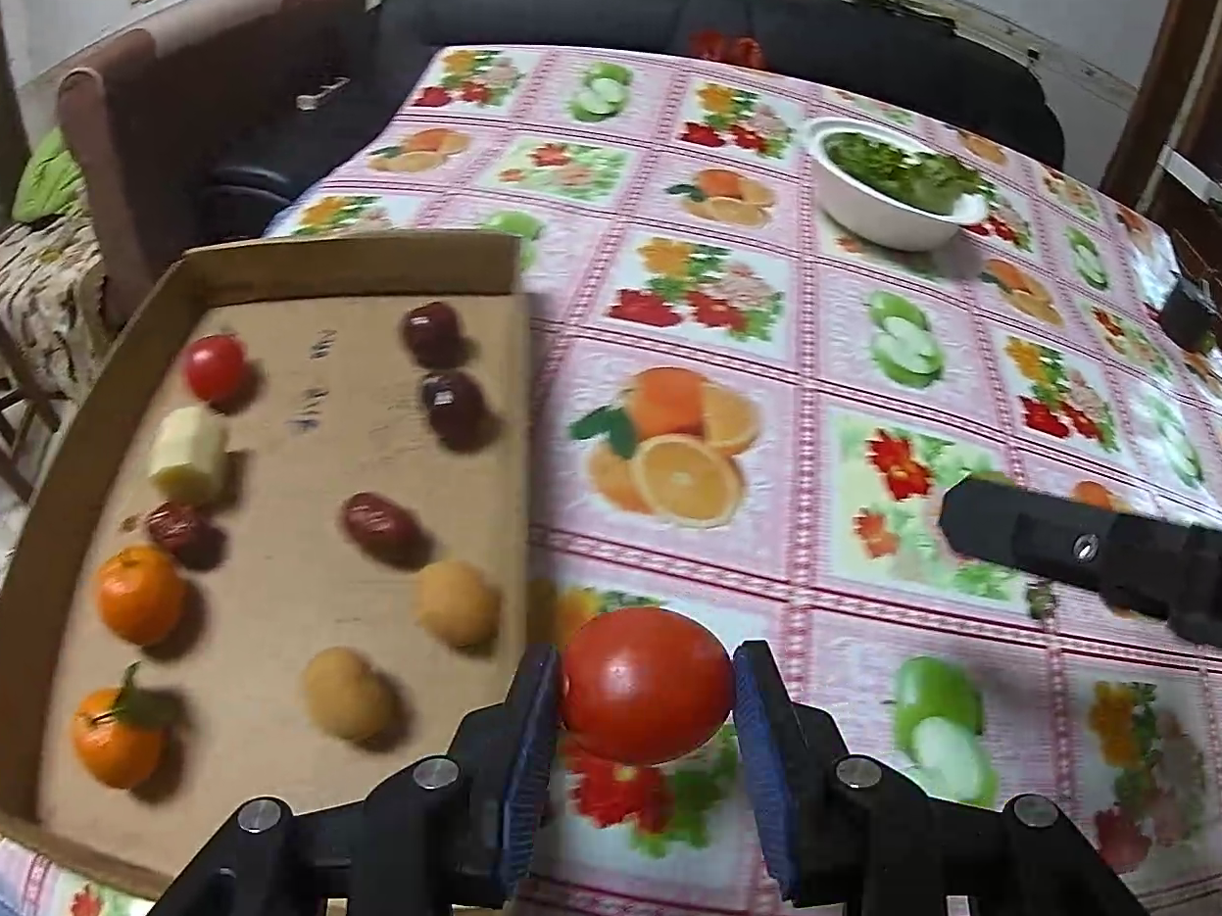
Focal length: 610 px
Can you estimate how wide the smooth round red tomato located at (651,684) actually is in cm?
Just about 3.2 cm.

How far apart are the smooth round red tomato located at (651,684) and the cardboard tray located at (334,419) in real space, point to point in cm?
Straight line: 20.1 cm.

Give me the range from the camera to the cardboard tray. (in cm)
The cardboard tray sits about 23.6 cm away.

